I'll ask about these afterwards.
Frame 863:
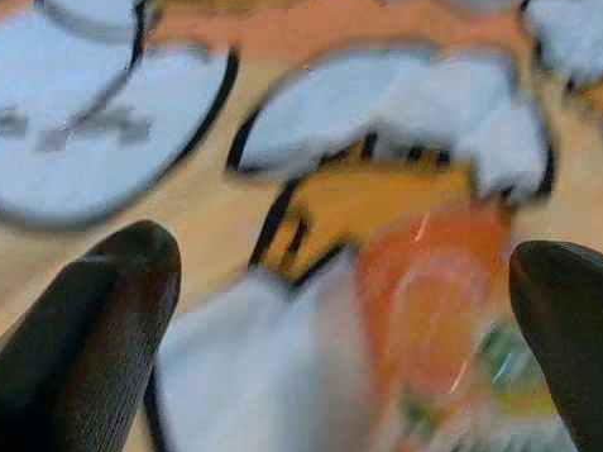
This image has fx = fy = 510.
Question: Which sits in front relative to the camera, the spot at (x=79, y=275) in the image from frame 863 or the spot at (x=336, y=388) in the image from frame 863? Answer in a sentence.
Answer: The spot at (x=79, y=275) in the image from frame 863 is closest.

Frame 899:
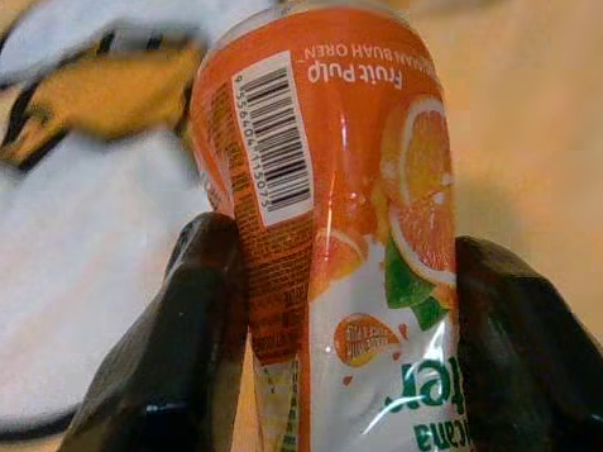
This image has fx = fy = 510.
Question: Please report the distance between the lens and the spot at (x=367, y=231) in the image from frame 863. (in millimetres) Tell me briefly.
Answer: 178 mm from the camera.

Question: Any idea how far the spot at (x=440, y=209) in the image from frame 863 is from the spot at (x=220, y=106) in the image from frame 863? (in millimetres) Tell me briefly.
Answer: Best guess: 110 mm.

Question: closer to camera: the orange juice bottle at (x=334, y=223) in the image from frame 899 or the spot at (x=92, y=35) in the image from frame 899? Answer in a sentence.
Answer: The orange juice bottle at (x=334, y=223) in the image from frame 899 is the nearer one.

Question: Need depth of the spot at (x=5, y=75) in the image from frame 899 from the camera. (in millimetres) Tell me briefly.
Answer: Roughly 212 mm from the viewpoint.

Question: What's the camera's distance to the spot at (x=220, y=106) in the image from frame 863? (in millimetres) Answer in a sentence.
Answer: Its depth is about 231 mm.

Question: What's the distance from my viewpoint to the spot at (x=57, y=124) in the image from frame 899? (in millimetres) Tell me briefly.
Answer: About 191 mm from the camera.

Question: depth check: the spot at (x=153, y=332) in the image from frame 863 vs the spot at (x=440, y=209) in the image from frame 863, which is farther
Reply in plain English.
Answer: The spot at (x=440, y=209) in the image from frame 863, by depth.

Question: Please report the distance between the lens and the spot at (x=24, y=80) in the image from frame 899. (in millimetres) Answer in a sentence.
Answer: It's about 208 mm away.

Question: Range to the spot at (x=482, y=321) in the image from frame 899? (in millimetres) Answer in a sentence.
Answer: The camera is 77 mm from the spot at (x=482, y=321) in the image from frame 899.

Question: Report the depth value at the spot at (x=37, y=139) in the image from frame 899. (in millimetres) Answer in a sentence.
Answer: That's 187 mm.

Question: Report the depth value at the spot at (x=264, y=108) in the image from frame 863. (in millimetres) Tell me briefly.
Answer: Approximately 229 mm.

